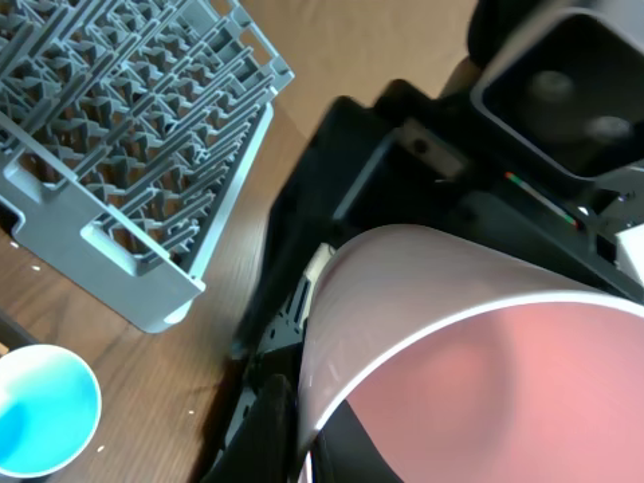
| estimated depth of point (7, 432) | 30.0cm |
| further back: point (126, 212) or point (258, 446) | point (126, 212) |
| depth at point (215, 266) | 55.5cm |
